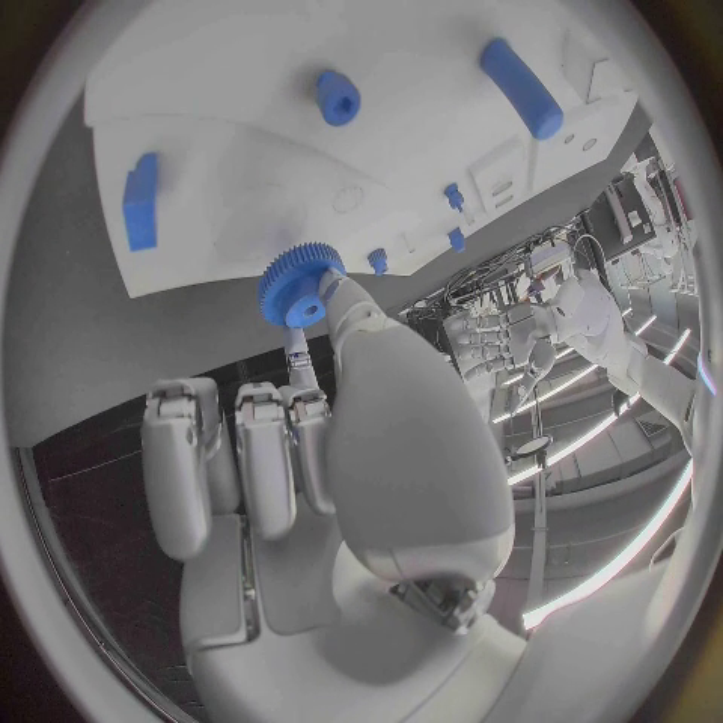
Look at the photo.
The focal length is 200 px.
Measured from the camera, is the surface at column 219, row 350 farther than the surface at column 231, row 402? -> nope
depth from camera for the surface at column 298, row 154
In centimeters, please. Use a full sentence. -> From the lens, the surface at column 298, row 154 is about 7.9 cm away.
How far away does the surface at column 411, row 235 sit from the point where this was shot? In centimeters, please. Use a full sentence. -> Relative to the camera, the surface at column 411, row 235 sits at a depth of 21.1 cm.
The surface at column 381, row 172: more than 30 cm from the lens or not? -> nope
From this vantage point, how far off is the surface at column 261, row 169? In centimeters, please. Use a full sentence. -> From the viewpoint of this photo, the surface at column 261, row 169 is 7.7 cm away.
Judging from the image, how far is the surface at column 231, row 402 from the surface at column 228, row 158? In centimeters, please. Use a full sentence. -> The estimated distance from the surface at column 228, row 158 to the surface at column 231, row 402 is 72.1 cm.
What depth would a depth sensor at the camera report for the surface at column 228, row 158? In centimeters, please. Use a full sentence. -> By my estimate, the surface at column 228, row 158 is 6.2 cm from the camera.
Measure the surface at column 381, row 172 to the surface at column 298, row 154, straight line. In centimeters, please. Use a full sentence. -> As the crow flies, the surface at column 381, row 172 to the surface at column 298, row 154 is 5.8 cm.
